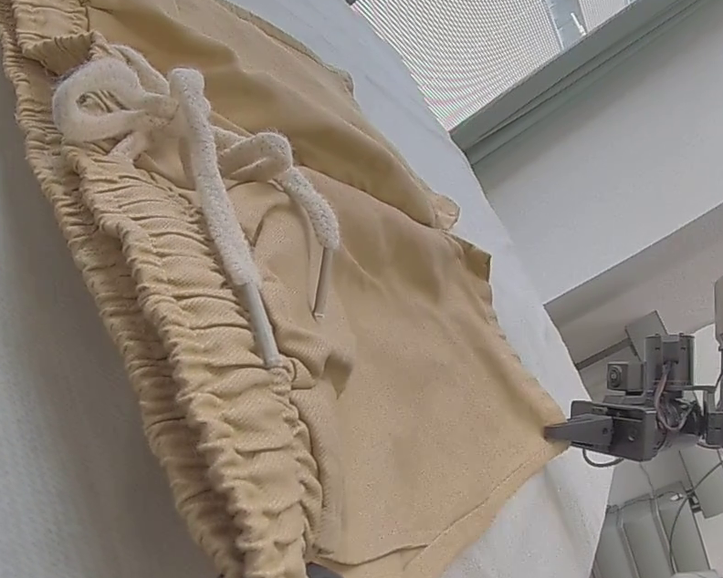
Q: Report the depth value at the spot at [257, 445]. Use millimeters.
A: Looks like 78 millimeters.
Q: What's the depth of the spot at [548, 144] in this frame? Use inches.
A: 82.9 inches or so.
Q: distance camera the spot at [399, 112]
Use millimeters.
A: Its depth is about 815 millimeters.
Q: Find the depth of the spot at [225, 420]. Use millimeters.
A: About 77 millimeters.
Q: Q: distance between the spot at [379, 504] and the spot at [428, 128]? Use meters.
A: Just about 0.986 meters.
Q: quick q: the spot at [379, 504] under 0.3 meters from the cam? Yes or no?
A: yes
